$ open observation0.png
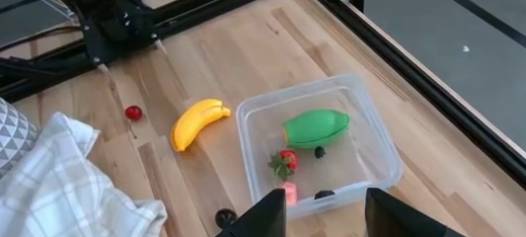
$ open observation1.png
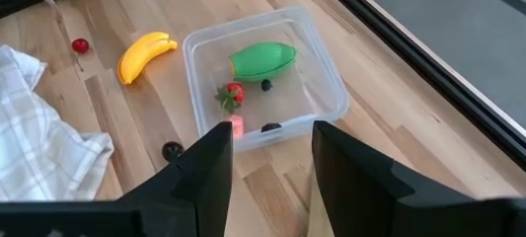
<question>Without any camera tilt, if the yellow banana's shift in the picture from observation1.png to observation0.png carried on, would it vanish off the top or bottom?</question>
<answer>bottom</answer>
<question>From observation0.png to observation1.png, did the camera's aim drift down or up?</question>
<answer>down</answer>
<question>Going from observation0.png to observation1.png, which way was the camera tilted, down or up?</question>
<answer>down</answer>
